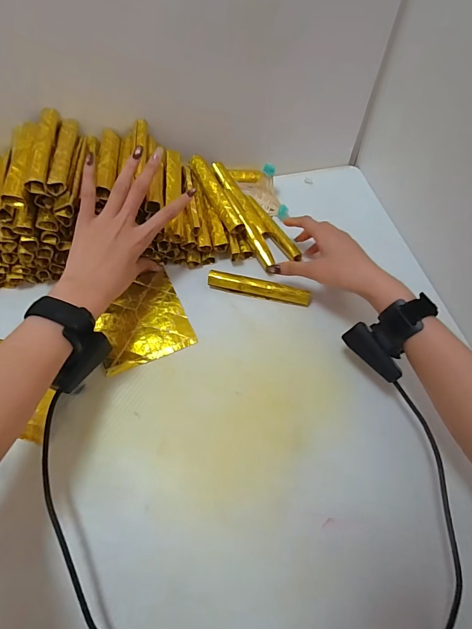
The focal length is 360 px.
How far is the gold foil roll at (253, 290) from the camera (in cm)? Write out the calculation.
Opposite edges: (207, 278), (311, 299)
Physical size ~ 14.0 cm
Size in pixels = sqrt((311 - 207)**2 + (299 - 278)**2) = 106 px
Distance = focal length * physical size / size in pixels = 360 * 14.0 / 106 = 47.5 cm
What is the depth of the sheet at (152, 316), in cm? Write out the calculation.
Opposite edges: (103, 364), (192, 328)
Physical size ~ 12.2 cm
Size in pixels = sqrt((192 - 103)**2 + (364 - 328)**2) = 96 px
Distance = focal length * physical size / size in pixels = 360 * 12.2 / 96 = 45.8 cm
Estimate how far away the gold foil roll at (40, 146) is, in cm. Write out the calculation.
Opposite edges: (51, 109), (34, 194)
Physical size ~ 9.8 cm
Size in pixels = sqrt((51 - 34)**2 + (194 - 109)**2) = 87 px
Distance = focal length * physical size / size in pixels = 360 * 9.8 / 87 = 40.6 cm
